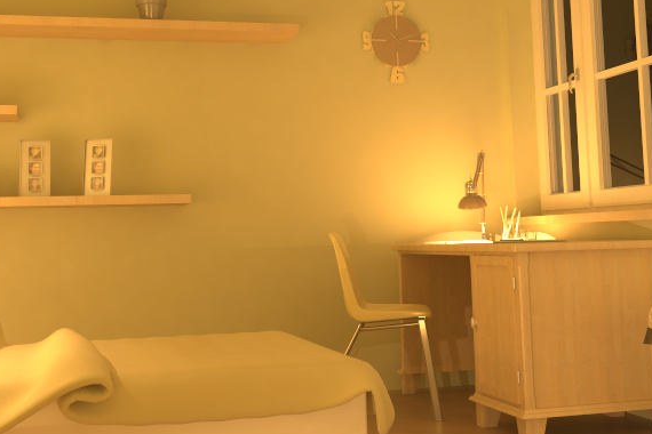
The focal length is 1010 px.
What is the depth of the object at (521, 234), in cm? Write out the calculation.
Endpoints: (496, 234), (537, 233)
Real size ~ 20.0 cm
Size in pixels = sqrt((537 - 496)**2 + (234 - 233)**2) = 41 px
Depth = focal length * real size / size in pixels = 1010 * 20.0 / 41 = 492.7 cm
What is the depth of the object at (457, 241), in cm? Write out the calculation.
Endpoints: (424, 243), (490, 243)
Real size ~ 31.9 cm
Size in pixels = 490 - 424 = 66 px
Depth = focal length * real size / size in pixels = 1010 * 31.9 / 66 = 488.2 cm
